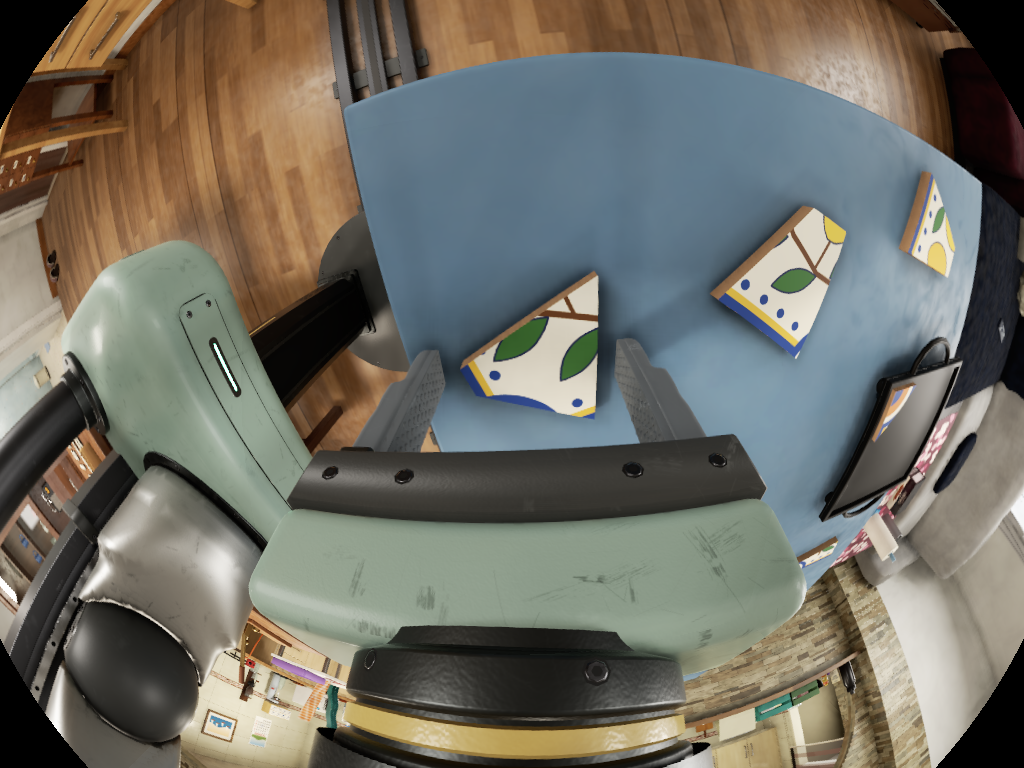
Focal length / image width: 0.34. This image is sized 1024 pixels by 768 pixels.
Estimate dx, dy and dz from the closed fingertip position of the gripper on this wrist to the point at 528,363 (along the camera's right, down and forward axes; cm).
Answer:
(0.0, 0.1, -0.4)

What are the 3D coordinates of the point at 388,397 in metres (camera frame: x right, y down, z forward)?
(-0.048, 0.005, 0.127)

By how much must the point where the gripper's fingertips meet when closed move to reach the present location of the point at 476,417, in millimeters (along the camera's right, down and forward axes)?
(-27, 29, 26)

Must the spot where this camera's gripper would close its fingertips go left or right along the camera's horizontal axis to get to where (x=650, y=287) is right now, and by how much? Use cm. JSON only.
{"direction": "right", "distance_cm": 5.6}

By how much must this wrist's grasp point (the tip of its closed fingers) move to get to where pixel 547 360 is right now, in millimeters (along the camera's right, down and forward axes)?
(9, 0, -5)

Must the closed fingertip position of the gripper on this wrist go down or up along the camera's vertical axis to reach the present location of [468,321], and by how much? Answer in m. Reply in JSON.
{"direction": "up", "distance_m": 0.019}

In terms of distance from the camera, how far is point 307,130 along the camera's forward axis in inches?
27.82

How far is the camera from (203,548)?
14.8 cm

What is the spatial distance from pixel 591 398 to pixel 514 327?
2.05 inches

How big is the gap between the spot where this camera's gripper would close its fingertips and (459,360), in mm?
35

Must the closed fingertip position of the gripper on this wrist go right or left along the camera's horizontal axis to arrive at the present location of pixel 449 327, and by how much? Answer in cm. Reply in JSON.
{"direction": "left", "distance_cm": 3.8}

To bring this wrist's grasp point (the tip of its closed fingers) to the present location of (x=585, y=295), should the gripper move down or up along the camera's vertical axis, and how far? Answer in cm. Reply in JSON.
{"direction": "up", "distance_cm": 2.7}

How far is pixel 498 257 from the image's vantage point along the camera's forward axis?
0.14 m

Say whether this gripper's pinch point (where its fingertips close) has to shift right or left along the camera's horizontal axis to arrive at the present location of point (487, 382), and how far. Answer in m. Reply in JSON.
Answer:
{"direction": "left", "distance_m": 0.019}

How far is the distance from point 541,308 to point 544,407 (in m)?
0.05

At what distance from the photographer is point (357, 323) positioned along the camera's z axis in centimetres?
72.6

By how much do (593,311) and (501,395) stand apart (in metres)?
0.06

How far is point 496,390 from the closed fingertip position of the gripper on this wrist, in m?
0.02

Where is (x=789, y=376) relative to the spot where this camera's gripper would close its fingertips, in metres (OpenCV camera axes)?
(0.163, 0.006, 0.001)

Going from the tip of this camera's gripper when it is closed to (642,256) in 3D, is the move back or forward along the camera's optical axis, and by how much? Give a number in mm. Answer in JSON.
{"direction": "back", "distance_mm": 25}
